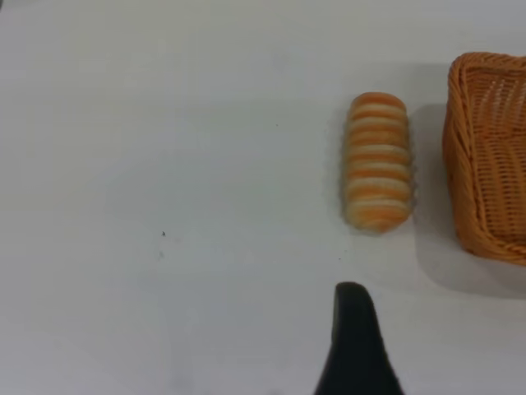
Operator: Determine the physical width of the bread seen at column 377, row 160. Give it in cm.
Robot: 6.7 cm
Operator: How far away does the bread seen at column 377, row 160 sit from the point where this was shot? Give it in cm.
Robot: 47.2 cm
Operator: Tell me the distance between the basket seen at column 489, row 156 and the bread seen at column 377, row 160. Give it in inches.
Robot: 4.6 in
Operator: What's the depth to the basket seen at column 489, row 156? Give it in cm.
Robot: 49.5 cm
